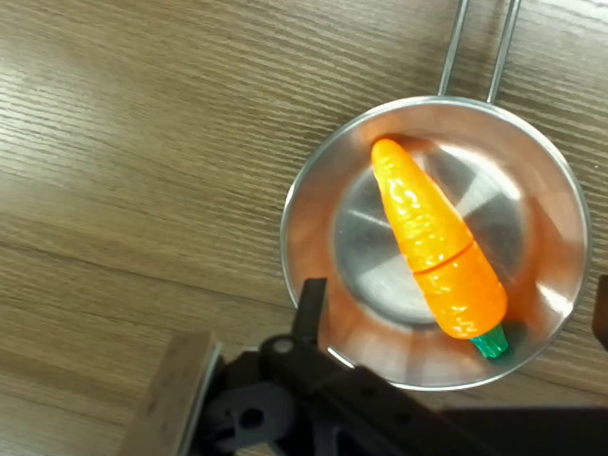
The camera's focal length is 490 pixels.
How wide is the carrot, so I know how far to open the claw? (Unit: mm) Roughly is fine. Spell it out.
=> thirty-two millimetres
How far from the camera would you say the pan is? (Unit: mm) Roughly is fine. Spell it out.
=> two hundred thirty-three millimetres
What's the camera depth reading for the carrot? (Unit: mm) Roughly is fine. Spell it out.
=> two hundred thirteen millimetres
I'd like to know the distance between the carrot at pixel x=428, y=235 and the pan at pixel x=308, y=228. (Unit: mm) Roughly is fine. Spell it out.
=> fifty-eight millimetres
